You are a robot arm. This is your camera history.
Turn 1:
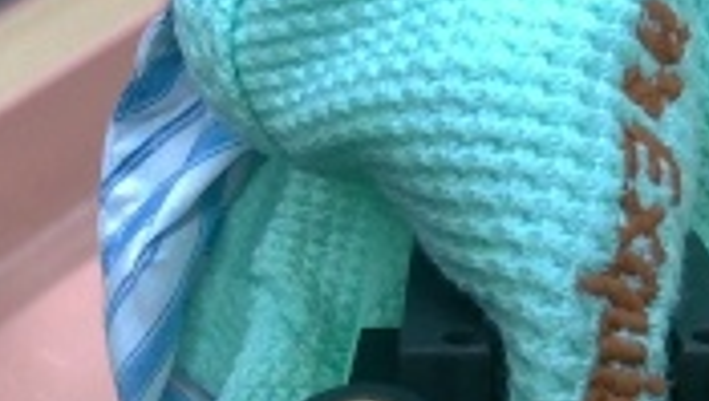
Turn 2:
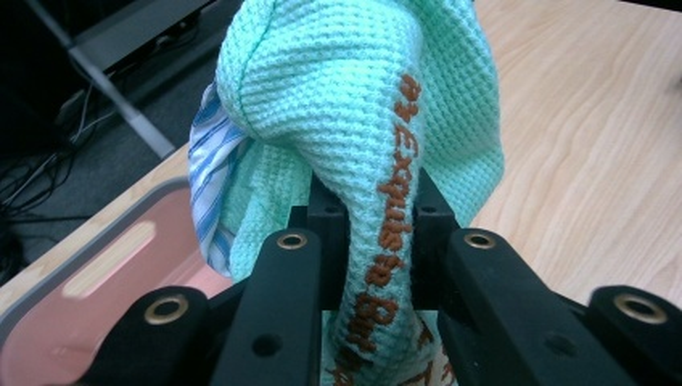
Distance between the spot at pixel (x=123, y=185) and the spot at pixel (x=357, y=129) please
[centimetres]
139.2
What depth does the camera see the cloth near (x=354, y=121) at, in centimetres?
8.1
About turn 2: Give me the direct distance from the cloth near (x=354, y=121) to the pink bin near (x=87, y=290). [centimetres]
31.1
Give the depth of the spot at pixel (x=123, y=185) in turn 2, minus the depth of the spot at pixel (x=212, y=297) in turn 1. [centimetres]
110.4
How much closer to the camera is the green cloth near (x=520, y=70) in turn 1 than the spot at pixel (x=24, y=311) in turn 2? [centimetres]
18.0
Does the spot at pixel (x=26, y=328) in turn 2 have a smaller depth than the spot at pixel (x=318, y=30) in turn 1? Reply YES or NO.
NO.
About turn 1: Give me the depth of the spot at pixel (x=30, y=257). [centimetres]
31.2
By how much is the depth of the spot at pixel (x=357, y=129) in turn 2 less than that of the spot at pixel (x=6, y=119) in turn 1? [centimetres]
20.7
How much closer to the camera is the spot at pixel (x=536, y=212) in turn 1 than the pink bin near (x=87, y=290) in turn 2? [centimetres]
20.8
